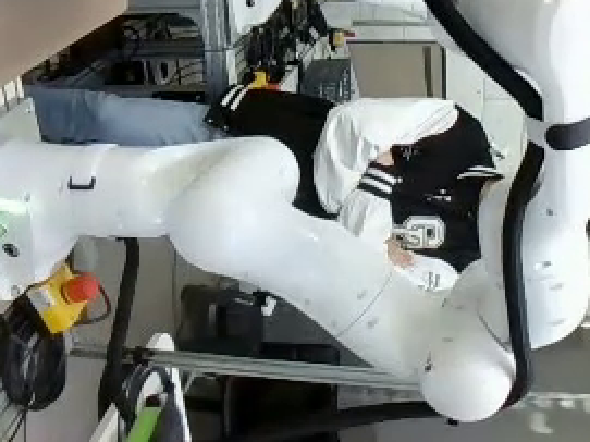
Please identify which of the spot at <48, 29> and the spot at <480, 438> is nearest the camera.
spot at <48, 29>
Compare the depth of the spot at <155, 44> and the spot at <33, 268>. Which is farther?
spot at <155, 44>
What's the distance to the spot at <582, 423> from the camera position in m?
3.78
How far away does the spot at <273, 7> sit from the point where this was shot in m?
2.15
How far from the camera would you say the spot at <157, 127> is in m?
1.89
